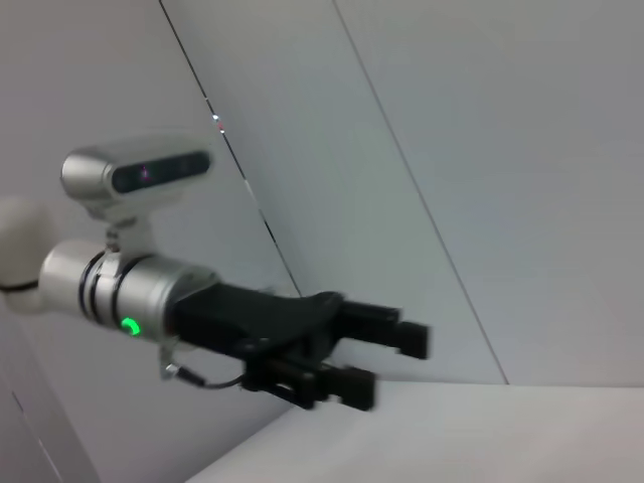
Q: Tell me the distance between the camera and pixel (x=546, y=272). Give it in cm.
A: 63.0 centimetres
Q: What distance is pixel (x=98, y=437) from the camera at (cm)?
A: 93.7 centimetres
Q: Which is closest to the camera between pixel (x=467, y=303) and pixel (x=79, y=390)?
A: Pixel (x=467, y=303)
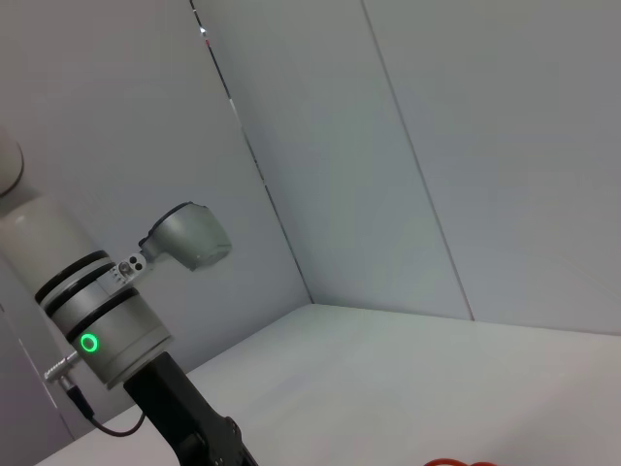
Q: Tell me the distance between the camera and pixel (x=384, y=189). Give it in cm.
A: 80.1 centimetres
Q: What distance is pixel (x=562, y=243) from the camera at (cm)?
A: 58.1 centimetres
Q: Which is closest to the camera between pixel (x=252, y=372) and pixel (x=236, y=264)?
A: Pixel (x=252, y=372)
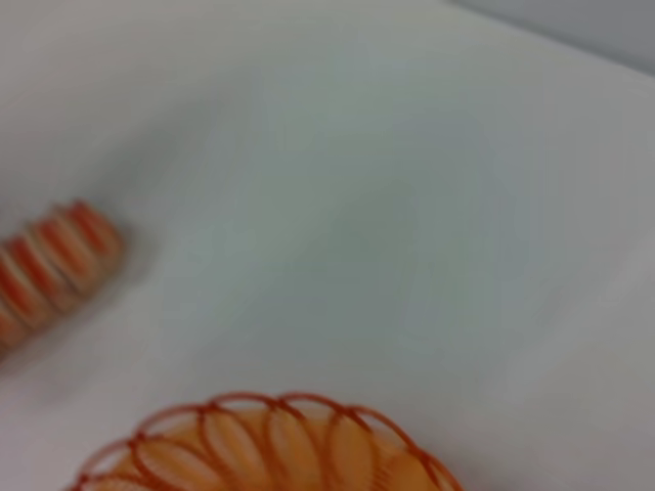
Q: Tell me the distance between the camera and pixel (x=517, y=35). Give it in cm.
A: 44.4 centimetres
Q: What distance is pixel (x=149, y=233) from the camera at (cm)?
A: 41.2 centimetres
Q: Which is closest to the camera between pixel (x=555, y=369) and pixel (x=478, y=236)?
A: Pixel (x=555, y=369)
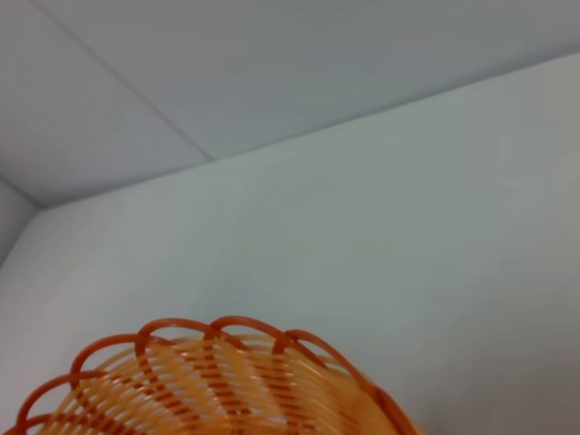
Q: Tell me the distance between the camera and pixel (x=26, y=221). Give it in cm.
A: 99.5 centimetres
Q: What distance is pixel (x=523, y=181) from the camera at (cm)?
A: 34.2 centimetres
Q: Which is closest to the camera between pixel (x=77, y=281) and pixel (x=523, y=155)?
A: Pixel (x=523, y=155)
